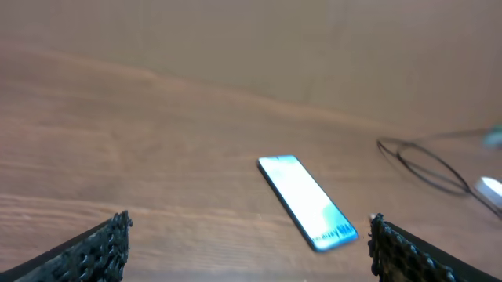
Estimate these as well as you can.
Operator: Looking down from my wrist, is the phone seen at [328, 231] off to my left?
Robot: no
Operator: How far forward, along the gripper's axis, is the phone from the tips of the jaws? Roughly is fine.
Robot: 16 centimetres
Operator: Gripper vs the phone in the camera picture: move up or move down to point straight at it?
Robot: down
